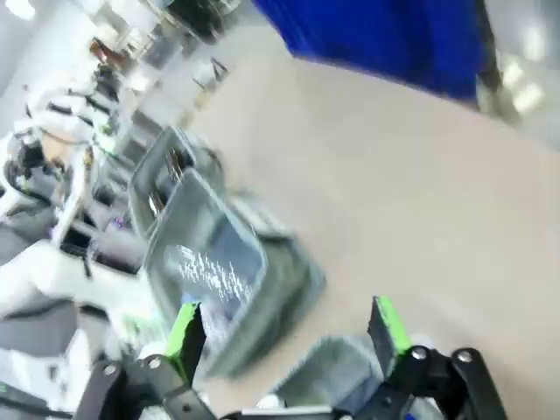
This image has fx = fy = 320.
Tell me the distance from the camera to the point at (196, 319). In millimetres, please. 129 millimeters
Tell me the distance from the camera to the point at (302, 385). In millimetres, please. 334 millimeters
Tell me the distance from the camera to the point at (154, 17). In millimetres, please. 3225 millimeters
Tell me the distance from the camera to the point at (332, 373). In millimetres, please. 340 millimeters
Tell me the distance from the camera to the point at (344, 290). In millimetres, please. 397 millimeters
